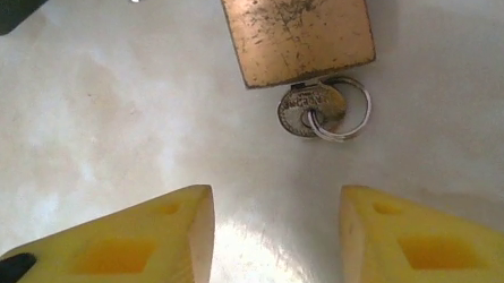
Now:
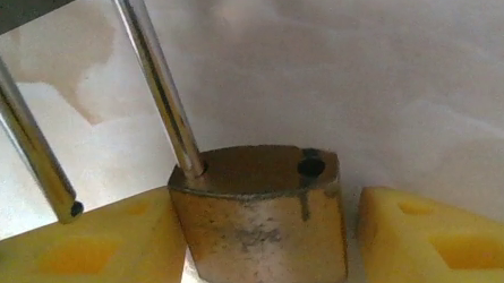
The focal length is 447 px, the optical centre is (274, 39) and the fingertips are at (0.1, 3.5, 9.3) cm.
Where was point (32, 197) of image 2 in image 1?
[146, 68]
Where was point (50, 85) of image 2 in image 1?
out of view
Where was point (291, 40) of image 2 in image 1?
out of view
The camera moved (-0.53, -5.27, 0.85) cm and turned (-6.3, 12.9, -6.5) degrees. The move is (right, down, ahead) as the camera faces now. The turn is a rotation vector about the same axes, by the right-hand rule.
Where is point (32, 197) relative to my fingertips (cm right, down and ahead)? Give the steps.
In image 1: (146, 68)
Lens distortion: small
With the camera's turn undone = (146, 68) rotated by (6.3, -12.9, 6.5) degrees = (28, -3)
Shift in y = -3 − 197 = -200 px
Pixels from centre = -3 − 39 = -42 px
Depth = (focal length × move down − pixels from centre × move ahead) ÷ shift = (447 × (-5.27) − (-42) × 0.85) ÷ (-200) = (-2355.69 − (-35.7)) ÷ (-200) = -2319.99 ÷ (-200) = 11.6 cm
Right of the camera = (x − centre x) × depth ÷ focal length = (32 − 274) × 11.6 ÷ 447 = -6.3 cm
Down from the camera = (y − centre y) × depth ÷ focal length = (197 − 39) × 11.6 ÷ 447 = 4.1 cm
Offset = (right, down, depth) − fingertips = (-6.3, 4.1, 11.6) − (0.1, 3.5, 9.3) = (-6.4, 0.6, 2.3) cm
Between the fingers? no
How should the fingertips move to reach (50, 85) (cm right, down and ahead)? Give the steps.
In image 1: out of view, so can't triangulate
Estimated depth ≈ 11.4 cm
Right of the camera = (x − centre x) × depth ÷ focal length = (50 − 274) × 11.4 ÷ 447 = -5.7 cm
Down from the camera = (y − centre y) × depth ÷ focal length = (85 − 39) × 11.4 ÷ 447 = 1.2 cm
Offset = (right, down, depth) − fingertips = (-5.7, 1.2, 11.4) − (0.1, 3.5, 9.3) = (-5.8, -2.3, 2.1) cm
Between the fingers? no
